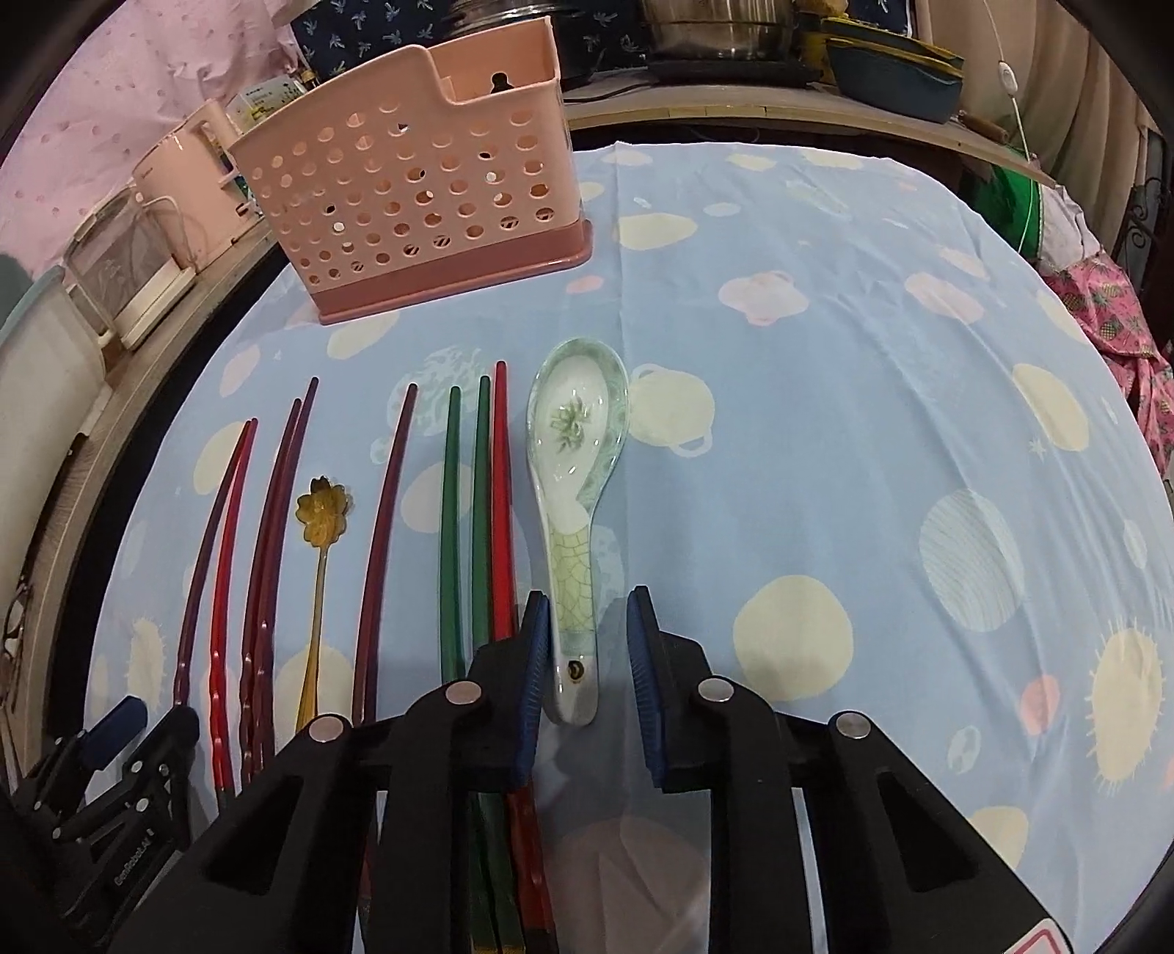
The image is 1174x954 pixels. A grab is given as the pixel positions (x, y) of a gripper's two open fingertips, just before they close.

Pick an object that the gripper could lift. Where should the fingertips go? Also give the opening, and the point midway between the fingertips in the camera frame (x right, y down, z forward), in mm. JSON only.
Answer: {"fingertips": [[513, 403], [649, 443]], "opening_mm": 54, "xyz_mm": [-5, -24, 153]}

